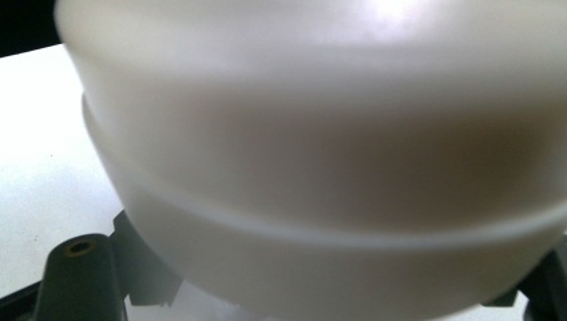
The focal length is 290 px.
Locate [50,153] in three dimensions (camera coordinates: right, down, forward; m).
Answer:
(-0.155, -0.005, 0.192)

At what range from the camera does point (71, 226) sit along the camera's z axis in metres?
0.150

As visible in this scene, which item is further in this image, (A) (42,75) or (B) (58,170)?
(A) (42,75)

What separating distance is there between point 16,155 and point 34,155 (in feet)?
0.035

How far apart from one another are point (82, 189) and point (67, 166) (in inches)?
1.05

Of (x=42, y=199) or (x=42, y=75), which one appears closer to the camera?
(x=42, y=199)

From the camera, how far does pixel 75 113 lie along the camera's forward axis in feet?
0.748

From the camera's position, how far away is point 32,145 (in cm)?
19.7

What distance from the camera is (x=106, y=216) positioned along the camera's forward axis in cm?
15.6

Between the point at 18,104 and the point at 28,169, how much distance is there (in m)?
0.092

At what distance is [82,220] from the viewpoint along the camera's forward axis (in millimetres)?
153

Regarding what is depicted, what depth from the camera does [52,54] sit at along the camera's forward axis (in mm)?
312

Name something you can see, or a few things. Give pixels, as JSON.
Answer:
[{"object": "white container", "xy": [321, 154]}]

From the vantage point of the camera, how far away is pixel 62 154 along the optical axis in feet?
0.628

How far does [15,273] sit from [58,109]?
5.87 inches

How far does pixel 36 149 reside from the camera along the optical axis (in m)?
0.195

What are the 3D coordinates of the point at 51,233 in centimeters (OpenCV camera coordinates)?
(-11.8, 3.7, 14.7)
